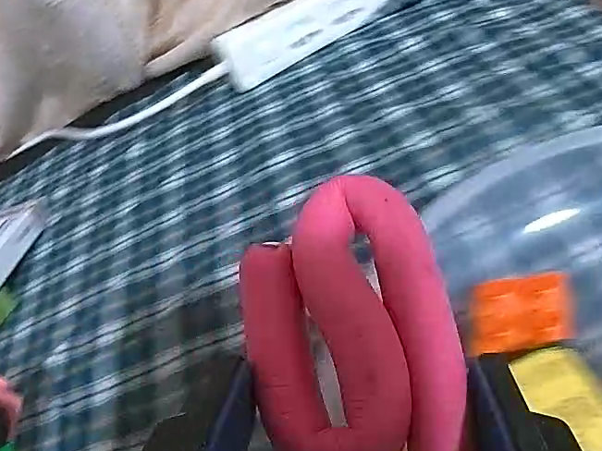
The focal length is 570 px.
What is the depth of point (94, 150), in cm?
46.4
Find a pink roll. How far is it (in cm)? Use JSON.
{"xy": [396, 347], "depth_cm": 11.2}
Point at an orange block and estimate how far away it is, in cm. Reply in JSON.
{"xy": [513, 313], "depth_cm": 18.5}
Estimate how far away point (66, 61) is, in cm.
44.8
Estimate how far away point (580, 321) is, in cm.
19.7
